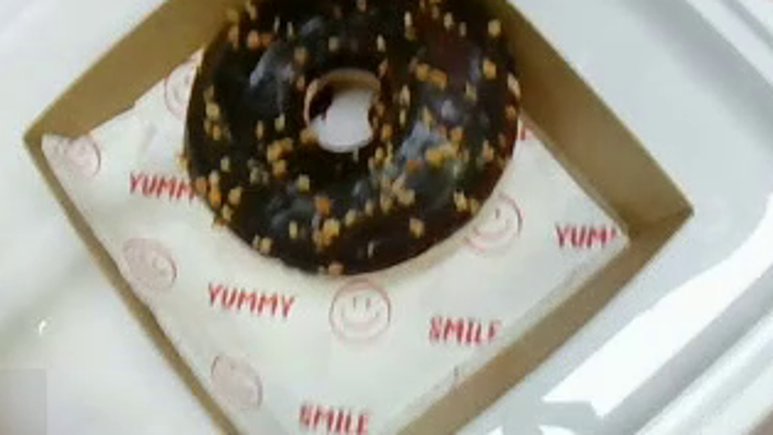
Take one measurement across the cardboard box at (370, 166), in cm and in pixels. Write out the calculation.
Real size ≈ 13.9 cm
Opposite edges: (157, 345), (535, 30)
Apparent size = sqrt((535 - 157)^2 + (345 - 30)^2) = 492 px
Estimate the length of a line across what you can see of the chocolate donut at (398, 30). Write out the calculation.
Real size ≈ 8.9 cm
Opposite edges: (187, 117), (516, 117)
Apparent size = 516 - 187 = 329 px
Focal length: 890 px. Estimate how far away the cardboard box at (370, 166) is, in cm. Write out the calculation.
Depth = focal length * real size / apparent size = 890 * 13.9 / 492 = 25.1 cm
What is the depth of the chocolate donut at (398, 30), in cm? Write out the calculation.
Depth = focal length * real size / apparent size = 890 * 8.9 / 329 = 24.1 cm
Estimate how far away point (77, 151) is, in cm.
26.7
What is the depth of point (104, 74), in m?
0.252
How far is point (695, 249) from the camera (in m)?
0.241
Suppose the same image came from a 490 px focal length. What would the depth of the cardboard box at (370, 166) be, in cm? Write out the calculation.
Depth = focal length * real size / apparent size = 490 * 13.9 / 492 = 13.8 cm
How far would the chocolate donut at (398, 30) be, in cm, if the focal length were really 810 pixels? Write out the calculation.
Depth = focal length * real size / apparent size = 810 * 8.9 / 329 = 21.9 cm
